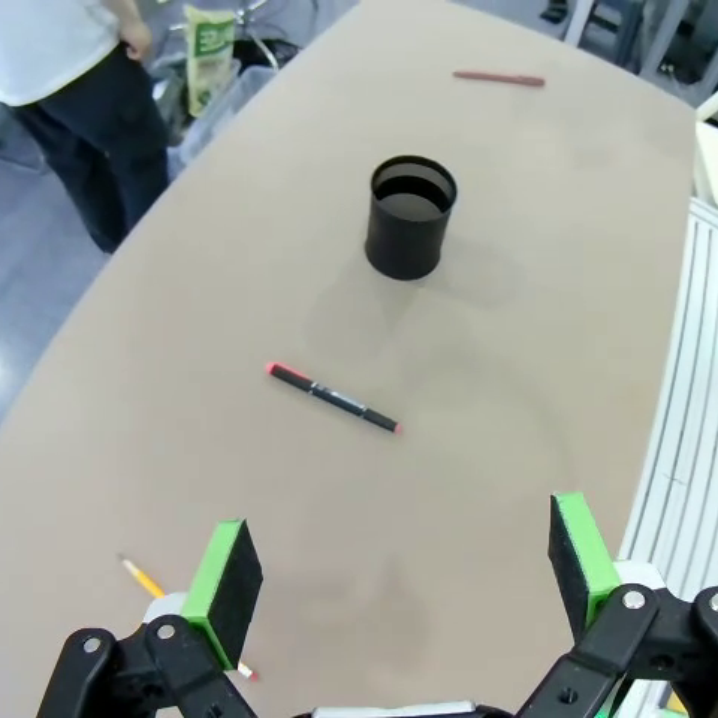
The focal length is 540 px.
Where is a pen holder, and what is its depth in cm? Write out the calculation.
Position in the image: (413, 190)
Opposite edges: (405, 278), (417, 156)
Span in pixels = √((417 - 405)² + (278 - 156)²) = 123 px
True span ≈ 12.5 cm
Depth = focal length × true span / span in pixels = 540 × 12.5 / 123 = 54.9 cm
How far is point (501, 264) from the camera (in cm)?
58.3
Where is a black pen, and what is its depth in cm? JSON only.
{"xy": [274, 367], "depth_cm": 49.9}
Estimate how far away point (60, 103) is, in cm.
87.4
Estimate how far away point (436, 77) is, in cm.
70.6
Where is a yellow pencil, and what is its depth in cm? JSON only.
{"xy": [130, 567], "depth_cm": 41.5}
